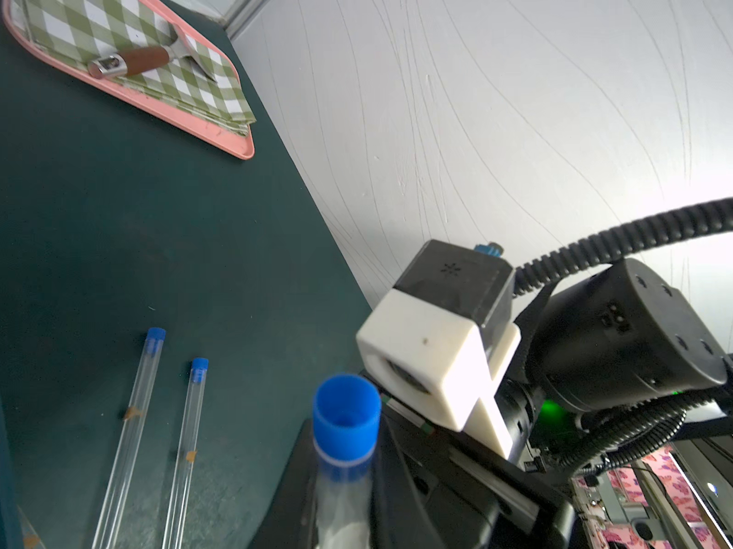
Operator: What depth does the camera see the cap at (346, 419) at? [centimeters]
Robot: 6.7
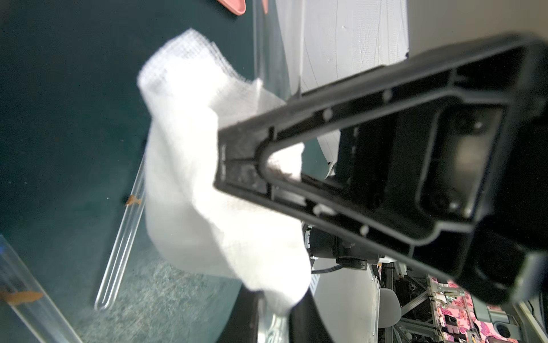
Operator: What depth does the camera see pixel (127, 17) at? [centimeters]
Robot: 22.9
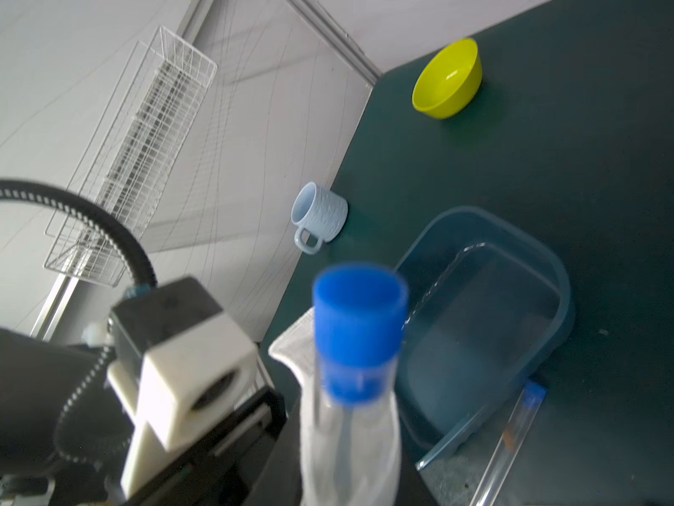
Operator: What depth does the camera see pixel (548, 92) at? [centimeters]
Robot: 35.5
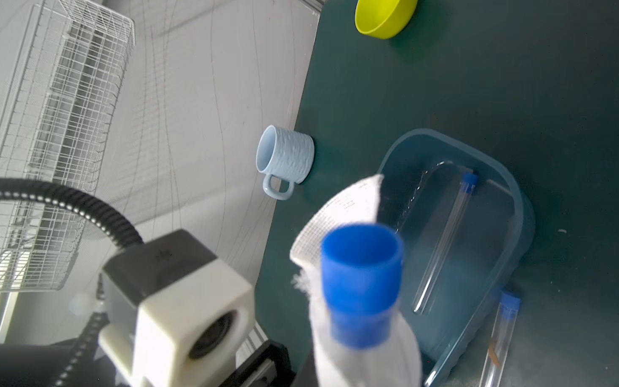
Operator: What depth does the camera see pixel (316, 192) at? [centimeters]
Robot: 55.0
